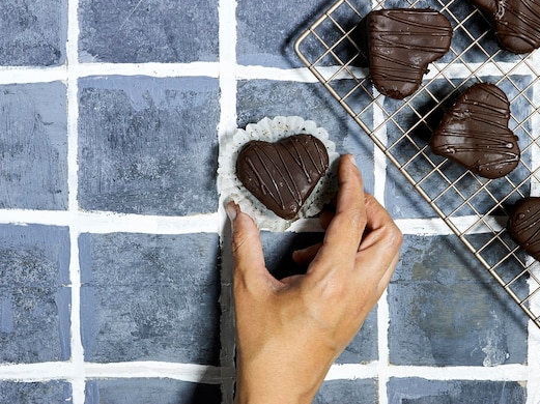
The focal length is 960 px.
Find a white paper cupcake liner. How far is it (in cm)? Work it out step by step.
Location: (271, 137)
Opposite edges: (219, 178), (337, 161)
Size in pixels = sqrt((337 - 219)^2 + (178 - 161)^2) = 119 px
True size ≈ 8.1 cm
Distance = focal length * true size / size in pixels = 960 * 8.1 / 119 = 65.3 cm
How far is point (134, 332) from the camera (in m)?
0.67
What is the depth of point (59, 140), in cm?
65.9
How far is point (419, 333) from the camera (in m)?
0.68
